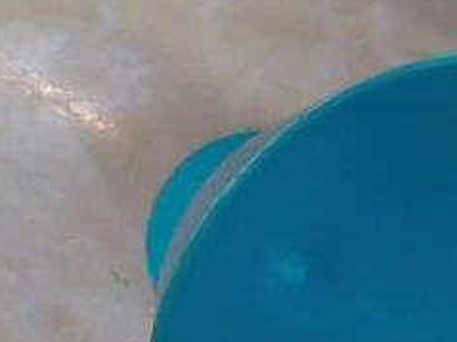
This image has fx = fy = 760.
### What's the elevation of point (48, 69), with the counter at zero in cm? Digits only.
0

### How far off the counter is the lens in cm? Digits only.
25

